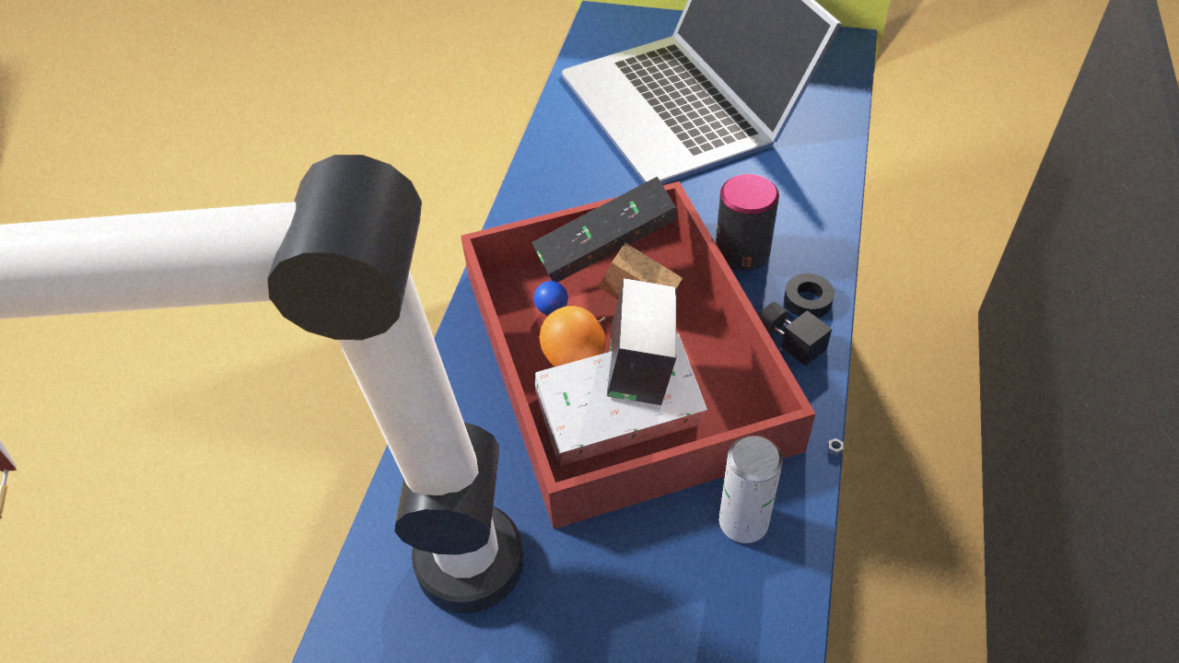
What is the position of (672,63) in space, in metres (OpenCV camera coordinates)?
(0.135, -0.436, 1.557)

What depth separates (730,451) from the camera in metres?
0.94

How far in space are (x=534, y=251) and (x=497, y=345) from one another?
0.21 metres

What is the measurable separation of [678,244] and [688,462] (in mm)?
382

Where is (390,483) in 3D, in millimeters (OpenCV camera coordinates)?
(-225, 172, 1081)

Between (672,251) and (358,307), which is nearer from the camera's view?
(358,307)

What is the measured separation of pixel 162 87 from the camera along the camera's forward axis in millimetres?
2728

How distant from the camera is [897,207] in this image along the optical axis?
2308mm

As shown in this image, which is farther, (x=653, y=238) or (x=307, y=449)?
(x=307, y=449)

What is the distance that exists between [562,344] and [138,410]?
129.7 cm

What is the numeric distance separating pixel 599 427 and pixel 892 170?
5.327 feet

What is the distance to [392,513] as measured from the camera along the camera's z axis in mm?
1057

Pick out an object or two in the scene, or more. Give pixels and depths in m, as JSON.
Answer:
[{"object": "plug", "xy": [774, 318], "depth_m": 1.184}]

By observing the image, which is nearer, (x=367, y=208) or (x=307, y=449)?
(x=367, y=208)

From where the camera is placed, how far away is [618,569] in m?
1.00

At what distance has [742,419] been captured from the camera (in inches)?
43.98

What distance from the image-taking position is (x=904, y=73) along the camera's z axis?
2.65 meters

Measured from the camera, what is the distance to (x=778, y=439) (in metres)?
1.05
